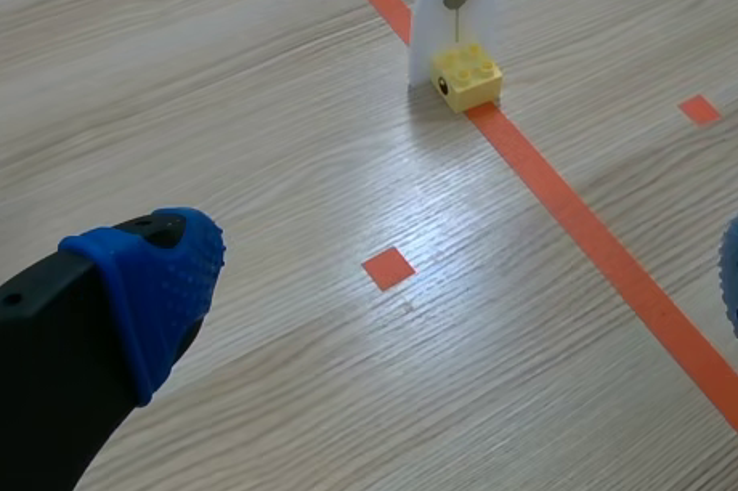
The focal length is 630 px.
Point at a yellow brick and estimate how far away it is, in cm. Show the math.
Location: (466, 73)
Endpoints: (435, 87), (496, 66)
Apparent size = sqrt((496 - 435)^2 + (87 - 66)^2) = 65 px
Real size ≈ 3.9 cm
Depth = focal length * real size / apparent size = 630 * 3.9 / 65 = 37.8 cm
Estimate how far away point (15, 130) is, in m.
0.377
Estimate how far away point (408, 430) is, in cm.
27.8
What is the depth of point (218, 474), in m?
0.268
